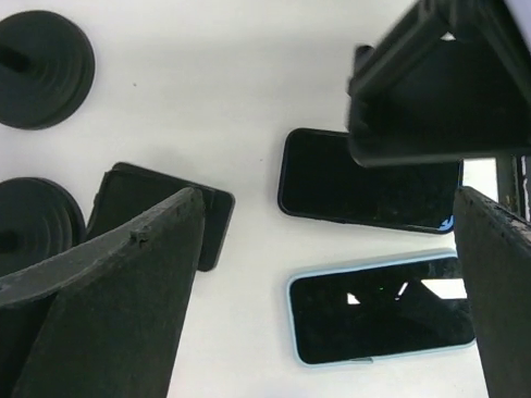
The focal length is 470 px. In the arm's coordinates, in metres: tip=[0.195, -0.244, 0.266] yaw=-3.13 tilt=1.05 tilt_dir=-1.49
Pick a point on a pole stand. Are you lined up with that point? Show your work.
Pole stand: pixel (22, 224)
Going straight down, the gripper lands at: (364, 207)
Error right in the image ≈ -0.294 m
Error up in the image ≈ -0.013 m
Image right, in the arm's axes = (cos(yaw), sin(yaw)) = (cos(-3.13), sin(-3.13)) = (-1.000, -0.012)
Image up, in the arm's axes = (-sin(yaw), cos(yaw)) = (0.012, -1.000)
Move = error right * image right + error up * image up = -0.294 * (-1.000, -0.012) + (-0.013) * (0.012, -1.000) = (0.294, 0.017) m
Target = tip + move = (0.195, -0.244) + (0.294, 0.017) = (0.489, -0.227) m
Length of the move = sqrt(0.294^2 + 0.017^2) = 0.294 m
Lined up (within 0.02 m)? 0.294 >= 0.02, so no
